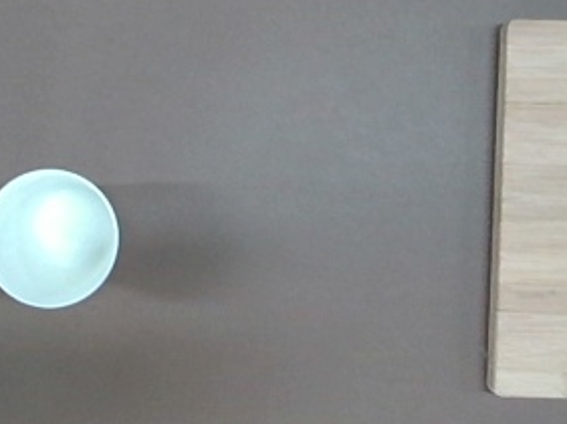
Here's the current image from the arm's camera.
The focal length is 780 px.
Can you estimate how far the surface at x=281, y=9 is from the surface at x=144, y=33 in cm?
roughly 9.0 cm
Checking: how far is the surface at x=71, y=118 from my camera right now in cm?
Looks like 49.8 cm.
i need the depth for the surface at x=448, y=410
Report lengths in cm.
I'd say 51.8 cm.
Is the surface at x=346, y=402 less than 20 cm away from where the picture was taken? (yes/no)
no
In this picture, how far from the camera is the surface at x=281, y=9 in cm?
50.2 cm or so.
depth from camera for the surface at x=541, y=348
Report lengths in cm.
50.6 cm, roughly.
